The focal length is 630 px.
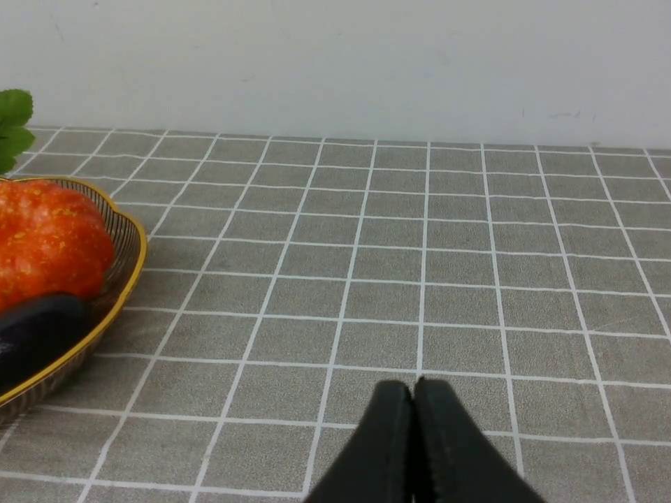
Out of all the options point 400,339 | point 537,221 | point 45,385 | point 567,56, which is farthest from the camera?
point 567,56

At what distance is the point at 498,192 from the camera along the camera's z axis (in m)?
0.499

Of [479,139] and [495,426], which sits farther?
[479,139]

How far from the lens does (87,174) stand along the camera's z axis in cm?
54.1

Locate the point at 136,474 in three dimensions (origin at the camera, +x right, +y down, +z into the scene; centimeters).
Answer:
(-8.8, 10.0, 29.2)

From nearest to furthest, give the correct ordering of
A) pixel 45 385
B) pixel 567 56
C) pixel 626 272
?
pixel 45 385
pixel 626 272
pixel 567 56

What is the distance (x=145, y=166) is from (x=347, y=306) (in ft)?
0.843

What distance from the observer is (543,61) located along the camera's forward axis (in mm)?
526

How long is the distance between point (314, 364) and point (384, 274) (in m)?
0.090

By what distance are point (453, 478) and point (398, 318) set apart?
29.4 cm

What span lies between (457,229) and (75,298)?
0.254 meters

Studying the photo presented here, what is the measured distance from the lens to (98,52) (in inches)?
22.56

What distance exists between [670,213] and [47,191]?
425 millimetres

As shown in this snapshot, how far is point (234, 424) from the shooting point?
31.2 cm

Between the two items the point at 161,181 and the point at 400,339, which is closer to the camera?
the point at 400,339

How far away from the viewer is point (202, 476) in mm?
289

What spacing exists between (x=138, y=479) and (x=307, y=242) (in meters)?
0.200

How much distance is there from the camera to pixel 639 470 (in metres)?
0.277

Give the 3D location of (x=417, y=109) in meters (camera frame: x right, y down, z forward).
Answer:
(0.074, -0.128, 0.567)

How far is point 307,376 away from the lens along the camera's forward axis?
1.100ft

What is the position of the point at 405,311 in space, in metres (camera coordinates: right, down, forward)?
(0.042, 0.036, 0.377)

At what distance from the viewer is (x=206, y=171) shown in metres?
0.540

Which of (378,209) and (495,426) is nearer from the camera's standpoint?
(495,426)
